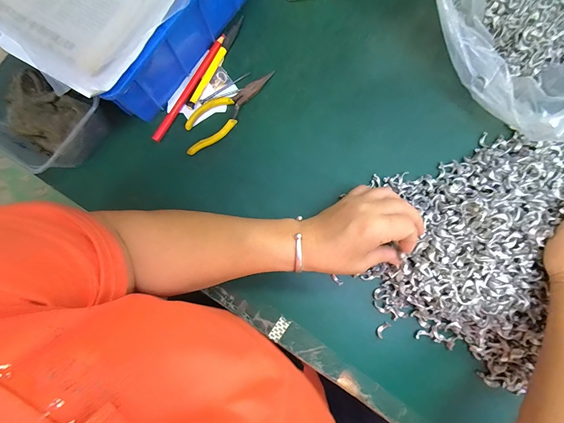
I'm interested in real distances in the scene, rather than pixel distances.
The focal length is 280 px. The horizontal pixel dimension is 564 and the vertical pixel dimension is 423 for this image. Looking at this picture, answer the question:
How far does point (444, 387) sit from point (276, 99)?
0.38 metres

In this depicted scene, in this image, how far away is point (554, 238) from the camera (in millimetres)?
280

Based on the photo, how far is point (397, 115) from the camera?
1.190 feet

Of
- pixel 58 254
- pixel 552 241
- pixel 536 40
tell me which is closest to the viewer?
pixel 58 254

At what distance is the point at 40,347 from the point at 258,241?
0.17m

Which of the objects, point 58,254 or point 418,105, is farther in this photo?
point 418,105

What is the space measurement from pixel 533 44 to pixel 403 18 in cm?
15.2

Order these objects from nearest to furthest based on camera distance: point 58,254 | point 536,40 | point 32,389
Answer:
point 32,389 < point 58,254 < point 536,40

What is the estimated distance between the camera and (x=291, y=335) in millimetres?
318

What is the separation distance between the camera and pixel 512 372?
297mm

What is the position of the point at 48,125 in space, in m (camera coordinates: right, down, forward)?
(-0.272, -0.101, 0.331)

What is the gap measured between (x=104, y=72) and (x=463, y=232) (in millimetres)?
398

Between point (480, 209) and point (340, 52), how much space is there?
252 millimetres

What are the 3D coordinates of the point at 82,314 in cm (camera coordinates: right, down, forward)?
(-11.8, 6.1, 16.8)

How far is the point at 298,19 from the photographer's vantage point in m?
0.37

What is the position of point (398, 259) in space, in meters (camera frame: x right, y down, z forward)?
(0.119, 0.049, 0.290)

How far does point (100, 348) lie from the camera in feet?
0.53

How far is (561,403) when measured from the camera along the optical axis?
0.20m

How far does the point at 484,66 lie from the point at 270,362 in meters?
0.38

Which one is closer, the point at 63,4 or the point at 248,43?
the point at 63,4

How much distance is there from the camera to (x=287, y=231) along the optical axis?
0.899 feet

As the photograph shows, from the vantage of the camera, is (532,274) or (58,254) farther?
(532,274)

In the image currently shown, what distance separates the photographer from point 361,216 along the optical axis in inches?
10.06
